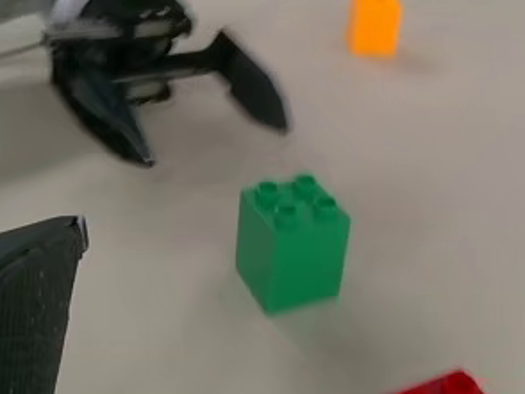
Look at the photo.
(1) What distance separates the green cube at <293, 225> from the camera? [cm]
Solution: 25.2 cm
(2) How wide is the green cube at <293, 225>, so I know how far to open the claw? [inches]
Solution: 1.7 in
